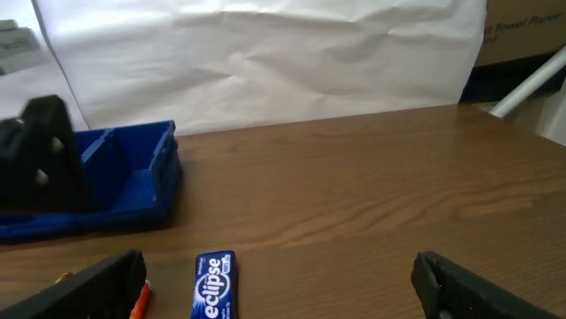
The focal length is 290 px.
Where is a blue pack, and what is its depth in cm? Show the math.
Location: (215, 301)
Opposite edges: (195, 284), (236, 284)
Size in the image = 236 - 195 = 41 px
Real size ≈ 3.8 cm
Depth = focal length · real size / size in the image = 290 · 3.8 / 41 = 26.9 cm
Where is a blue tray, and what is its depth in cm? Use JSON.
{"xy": [128, 153], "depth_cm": 46.7}
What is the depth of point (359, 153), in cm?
49.8
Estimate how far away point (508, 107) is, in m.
0.772
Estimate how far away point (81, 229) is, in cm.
35.6
